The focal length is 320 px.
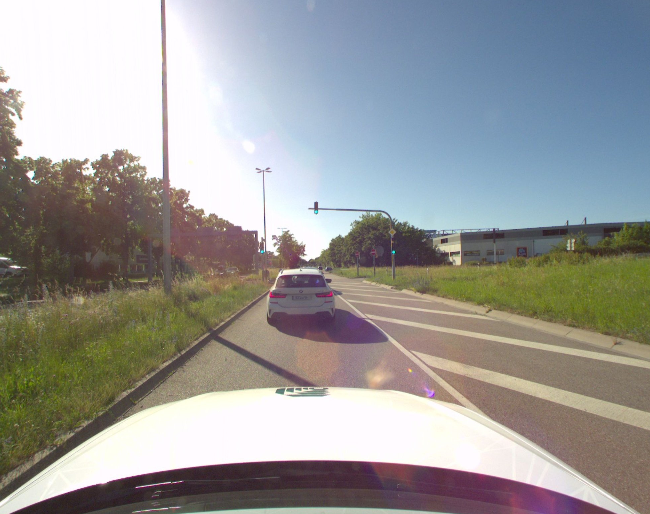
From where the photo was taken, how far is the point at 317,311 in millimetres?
7700

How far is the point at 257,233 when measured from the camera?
128 ft

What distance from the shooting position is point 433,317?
31.5 feet

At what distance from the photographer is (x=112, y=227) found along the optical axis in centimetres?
3030

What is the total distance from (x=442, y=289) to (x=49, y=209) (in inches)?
1131

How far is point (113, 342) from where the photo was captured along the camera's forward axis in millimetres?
4968

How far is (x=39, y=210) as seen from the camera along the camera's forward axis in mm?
22313

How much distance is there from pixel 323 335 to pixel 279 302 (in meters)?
1.37

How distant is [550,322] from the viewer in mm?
8003

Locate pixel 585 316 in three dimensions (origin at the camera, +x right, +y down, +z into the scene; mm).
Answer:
(5820, 1325, 7824)

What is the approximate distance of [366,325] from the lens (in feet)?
26.7

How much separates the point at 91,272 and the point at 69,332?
4700 cm

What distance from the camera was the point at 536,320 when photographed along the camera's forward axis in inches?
329

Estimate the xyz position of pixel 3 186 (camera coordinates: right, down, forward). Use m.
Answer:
(-21.48, -4.62, 19.84)

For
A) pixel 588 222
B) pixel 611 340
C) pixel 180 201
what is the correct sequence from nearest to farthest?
pixel 611 340 < pixel 180 201 < pixel 588 222

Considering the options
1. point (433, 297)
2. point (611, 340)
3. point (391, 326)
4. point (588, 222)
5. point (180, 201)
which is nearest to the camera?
point (611, 340)

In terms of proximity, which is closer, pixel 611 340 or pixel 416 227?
pixel 611 340

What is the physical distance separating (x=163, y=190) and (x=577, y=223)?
268 feet

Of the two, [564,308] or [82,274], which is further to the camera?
[82,274]

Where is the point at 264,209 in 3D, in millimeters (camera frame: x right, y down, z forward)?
(-8229, -6146, 42599)

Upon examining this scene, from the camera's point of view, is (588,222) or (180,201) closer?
(180,201)

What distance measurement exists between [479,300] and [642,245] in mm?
57486

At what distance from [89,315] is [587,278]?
16363mm
